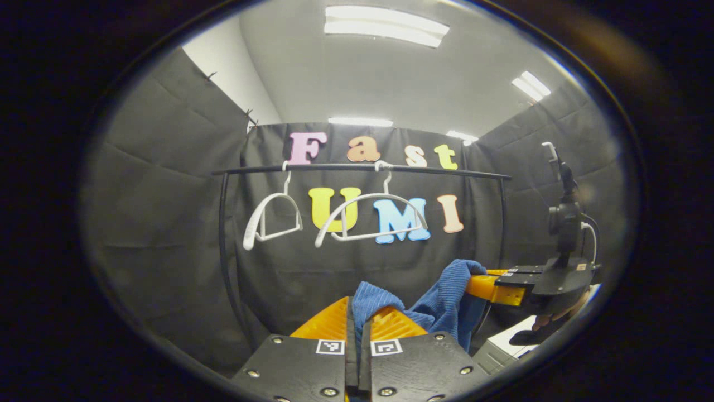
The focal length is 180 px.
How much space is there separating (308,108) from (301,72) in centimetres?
81.5

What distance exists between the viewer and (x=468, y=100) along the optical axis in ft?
5.85

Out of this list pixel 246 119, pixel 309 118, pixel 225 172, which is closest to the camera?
pixel 225 172

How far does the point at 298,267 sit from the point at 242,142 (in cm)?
108.7

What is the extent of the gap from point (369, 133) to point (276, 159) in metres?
0.71

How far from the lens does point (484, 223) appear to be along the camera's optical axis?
3.331 ft

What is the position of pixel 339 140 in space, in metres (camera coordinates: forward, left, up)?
(1.216, 0.128, 0.508)

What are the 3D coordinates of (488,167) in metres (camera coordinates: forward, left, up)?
(1.164, -1.091, 0.337)

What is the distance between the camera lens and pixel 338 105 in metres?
2.40

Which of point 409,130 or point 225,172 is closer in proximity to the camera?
point 225,172

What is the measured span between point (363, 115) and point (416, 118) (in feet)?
2.84

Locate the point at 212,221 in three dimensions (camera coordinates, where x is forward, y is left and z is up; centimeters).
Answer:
(78.3, 84.3, -12.2)

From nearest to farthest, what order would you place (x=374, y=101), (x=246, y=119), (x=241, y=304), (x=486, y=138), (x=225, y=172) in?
(x=225, y=172), (x=241, y=304), (x=246, y=119), (x=486, y=138), (x=374, y=101)

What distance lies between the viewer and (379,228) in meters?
1.06

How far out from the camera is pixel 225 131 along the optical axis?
0.87 meters

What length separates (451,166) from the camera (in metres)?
1.17

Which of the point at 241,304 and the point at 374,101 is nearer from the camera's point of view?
the point at 241,304

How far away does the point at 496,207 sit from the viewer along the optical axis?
1.04 meters

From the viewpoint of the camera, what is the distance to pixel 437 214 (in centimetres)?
107.1

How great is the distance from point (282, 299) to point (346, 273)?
0.42 meters

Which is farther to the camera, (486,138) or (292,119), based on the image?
(292,119)

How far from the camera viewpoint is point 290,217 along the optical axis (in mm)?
1038

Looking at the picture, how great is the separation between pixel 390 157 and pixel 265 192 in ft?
2.87
